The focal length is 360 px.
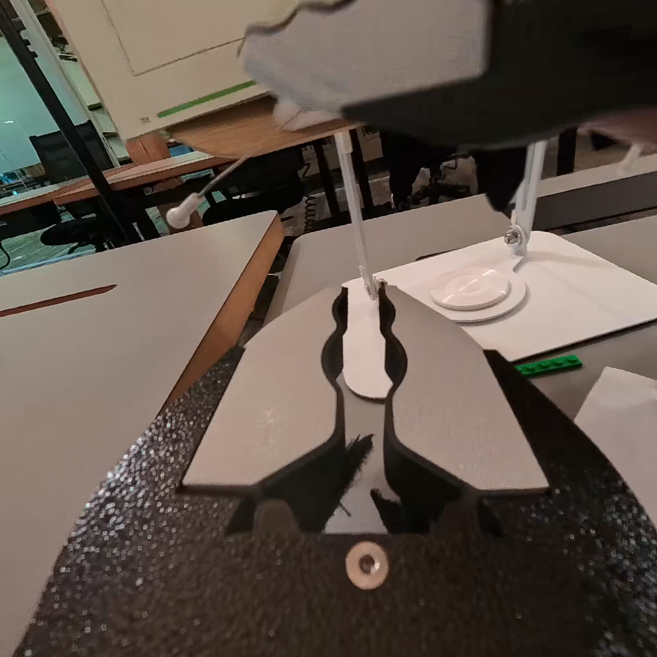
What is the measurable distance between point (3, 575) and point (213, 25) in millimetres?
230

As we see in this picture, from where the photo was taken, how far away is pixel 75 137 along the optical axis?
1.441m

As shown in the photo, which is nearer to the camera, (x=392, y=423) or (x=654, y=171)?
(x=392, y=423)

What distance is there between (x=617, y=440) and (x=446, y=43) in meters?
0.159

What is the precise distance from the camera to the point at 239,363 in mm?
93

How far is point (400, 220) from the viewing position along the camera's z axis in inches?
18.59

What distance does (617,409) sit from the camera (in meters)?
0.148

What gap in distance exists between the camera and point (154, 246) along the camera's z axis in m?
0.500

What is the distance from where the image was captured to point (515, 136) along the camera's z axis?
0.238 feet

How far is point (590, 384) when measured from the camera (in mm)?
187

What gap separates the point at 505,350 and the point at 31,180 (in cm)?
514.9

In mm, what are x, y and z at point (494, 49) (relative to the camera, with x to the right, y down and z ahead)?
(34, -57, 68)

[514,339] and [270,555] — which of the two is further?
[514,339]

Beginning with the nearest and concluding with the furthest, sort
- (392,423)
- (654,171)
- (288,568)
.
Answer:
1. (288,568)
2. (392,423)
3. (654,171)

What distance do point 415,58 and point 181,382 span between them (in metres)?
0.197

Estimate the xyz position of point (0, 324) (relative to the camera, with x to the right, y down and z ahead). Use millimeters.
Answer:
(-325, -6, 398)

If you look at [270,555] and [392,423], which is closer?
[270,555]

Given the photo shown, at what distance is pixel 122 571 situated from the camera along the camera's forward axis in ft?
0.186

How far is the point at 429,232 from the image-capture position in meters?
0.418

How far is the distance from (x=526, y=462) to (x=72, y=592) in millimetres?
74

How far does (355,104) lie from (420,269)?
0.840 ft

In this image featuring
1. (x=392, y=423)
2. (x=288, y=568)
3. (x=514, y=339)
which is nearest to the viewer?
(x=288, y=568)

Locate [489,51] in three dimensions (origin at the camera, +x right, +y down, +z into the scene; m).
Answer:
(0.034, -0.057, 0.069)
